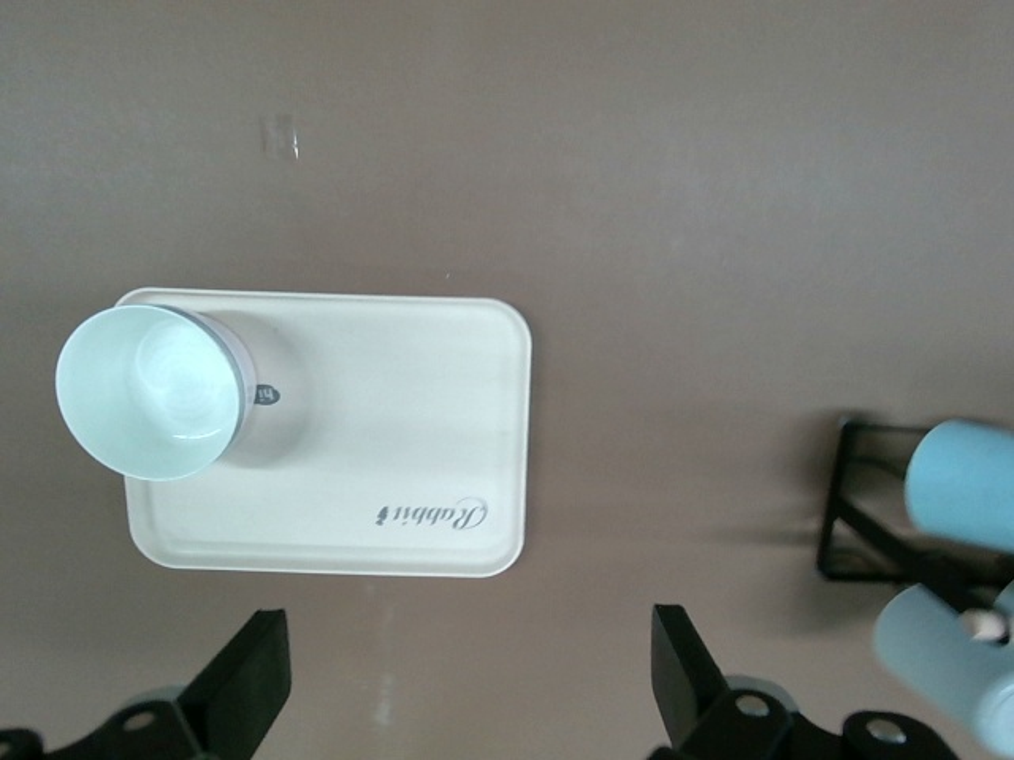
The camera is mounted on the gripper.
| the pale cup seen at [151, 393] breadth | 118 millimeters |
| the pale cup seen at [151, 393] distance from lens | 442 millimeters |
